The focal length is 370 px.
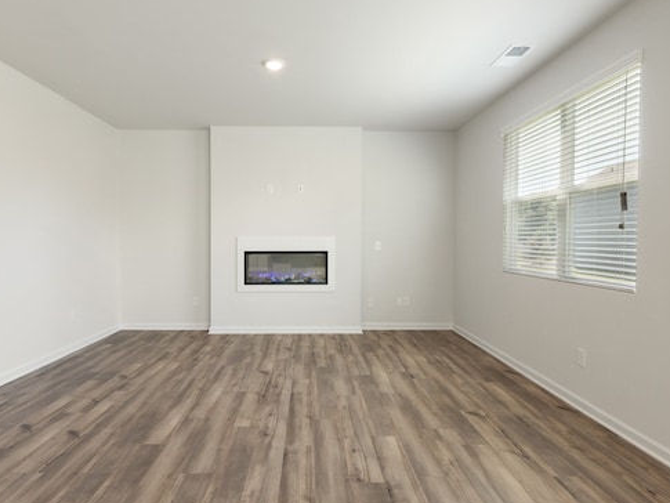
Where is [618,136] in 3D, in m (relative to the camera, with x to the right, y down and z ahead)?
(1.78, -0.73, 2.48)

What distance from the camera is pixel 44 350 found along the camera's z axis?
11.4 ft

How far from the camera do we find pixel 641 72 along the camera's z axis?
7.56ft

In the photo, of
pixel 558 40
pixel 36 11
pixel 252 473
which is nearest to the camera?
pixel 252 473

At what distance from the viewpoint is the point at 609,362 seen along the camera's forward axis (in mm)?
2501

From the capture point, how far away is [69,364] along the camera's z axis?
3.51m

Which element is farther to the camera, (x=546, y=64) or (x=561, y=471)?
(x=546, y=64)

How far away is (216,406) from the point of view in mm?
2641

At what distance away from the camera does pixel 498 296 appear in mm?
4043

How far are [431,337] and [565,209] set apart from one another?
2339mm

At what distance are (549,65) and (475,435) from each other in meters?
2.90

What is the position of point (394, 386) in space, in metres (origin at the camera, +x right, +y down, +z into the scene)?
(0.48, 1.12, 3.13)

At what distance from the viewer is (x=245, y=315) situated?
4.88 m

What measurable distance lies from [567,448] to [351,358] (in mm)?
2028

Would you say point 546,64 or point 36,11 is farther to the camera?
point 546,64

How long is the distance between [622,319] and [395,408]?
1.54 metres

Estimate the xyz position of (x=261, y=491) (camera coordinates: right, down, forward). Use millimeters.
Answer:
(-350, 1132, 1744)

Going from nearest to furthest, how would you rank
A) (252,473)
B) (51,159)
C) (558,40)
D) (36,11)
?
(252,473) → (36,11) → (558,40) → (51,159)

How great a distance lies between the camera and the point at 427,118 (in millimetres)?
4618

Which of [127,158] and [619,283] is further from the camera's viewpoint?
[127,158]

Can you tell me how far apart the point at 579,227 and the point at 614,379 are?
3.49ft

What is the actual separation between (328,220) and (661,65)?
344 centimetres

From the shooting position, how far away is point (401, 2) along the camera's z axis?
2.31 metres
